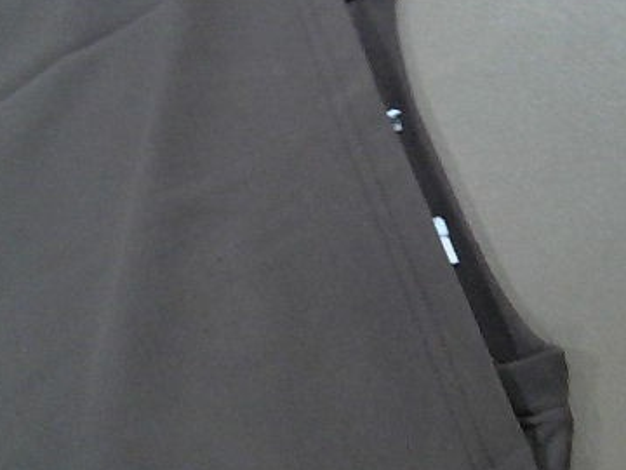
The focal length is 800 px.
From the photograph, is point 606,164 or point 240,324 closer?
point 606,164

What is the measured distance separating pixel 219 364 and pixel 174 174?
0.087 meters

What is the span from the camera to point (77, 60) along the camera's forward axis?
1.309 feet

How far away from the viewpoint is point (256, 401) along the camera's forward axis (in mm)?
301

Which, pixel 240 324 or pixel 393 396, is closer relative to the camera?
pixel 393 396

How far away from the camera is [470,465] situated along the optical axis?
0.845 ft

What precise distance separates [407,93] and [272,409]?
5.16 inches

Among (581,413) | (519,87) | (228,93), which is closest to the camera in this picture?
(581,413)

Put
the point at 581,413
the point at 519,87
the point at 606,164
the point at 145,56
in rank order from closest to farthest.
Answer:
1. the point at 581,413
2. the point at 606,164
3. the point at 519,87
4. the point at 145,56

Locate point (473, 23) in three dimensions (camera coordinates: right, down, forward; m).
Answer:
(0.062, -0.081, 0.308)

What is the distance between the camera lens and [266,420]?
29.7cm

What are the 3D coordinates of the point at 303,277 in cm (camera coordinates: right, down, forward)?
(-0.4, 1.6, 30.7)

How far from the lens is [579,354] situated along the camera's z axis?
254mm

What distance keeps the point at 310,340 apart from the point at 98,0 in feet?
0.694

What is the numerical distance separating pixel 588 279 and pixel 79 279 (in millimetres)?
216

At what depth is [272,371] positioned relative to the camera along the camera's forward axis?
0.301 meters

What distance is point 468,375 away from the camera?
0.874ft

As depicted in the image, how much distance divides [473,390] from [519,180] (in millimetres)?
76

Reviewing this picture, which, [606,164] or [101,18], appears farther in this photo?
[101,18]

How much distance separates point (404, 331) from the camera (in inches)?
11.10

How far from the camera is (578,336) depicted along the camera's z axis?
0.256 meters

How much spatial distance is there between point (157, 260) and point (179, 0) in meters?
0.123

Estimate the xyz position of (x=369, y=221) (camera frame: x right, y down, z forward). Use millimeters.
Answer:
(21, -5, 301)
